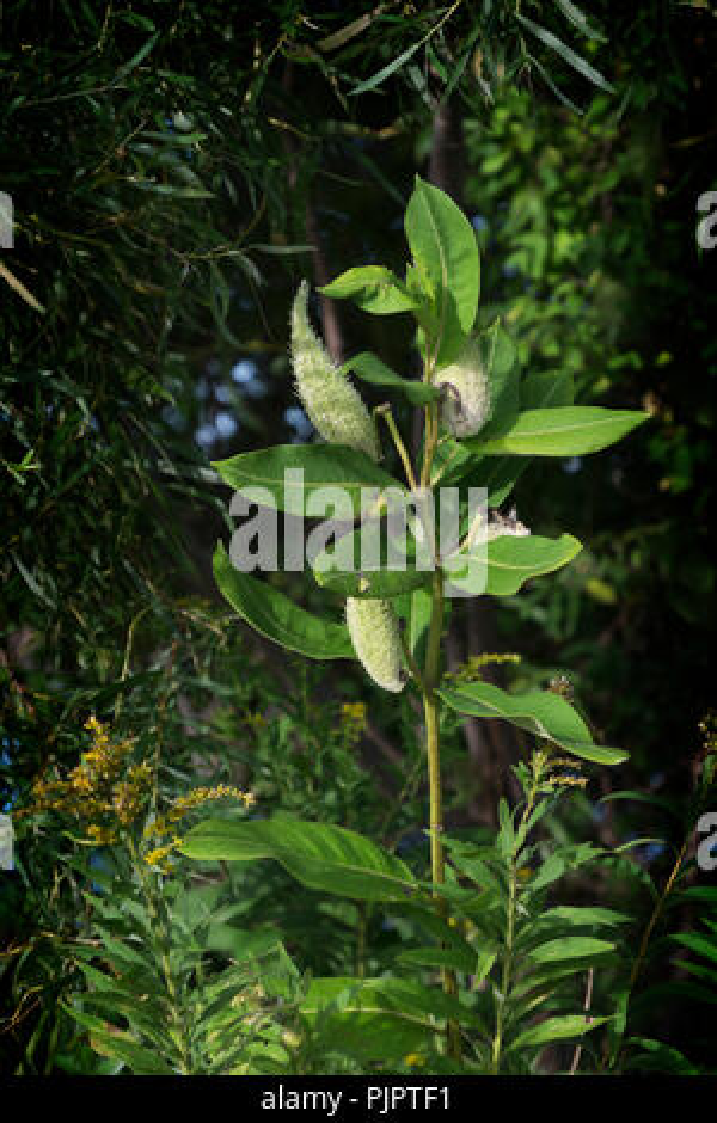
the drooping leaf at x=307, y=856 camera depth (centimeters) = 102.5
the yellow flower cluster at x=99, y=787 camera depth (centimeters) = 106.3
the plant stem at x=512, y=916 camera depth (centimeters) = 105.6
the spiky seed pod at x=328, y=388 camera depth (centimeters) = 106.2
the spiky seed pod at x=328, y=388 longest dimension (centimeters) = 10.6
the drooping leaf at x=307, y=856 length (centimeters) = 12.9
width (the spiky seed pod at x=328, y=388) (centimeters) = 3.0
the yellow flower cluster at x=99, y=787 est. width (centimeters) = 7.7
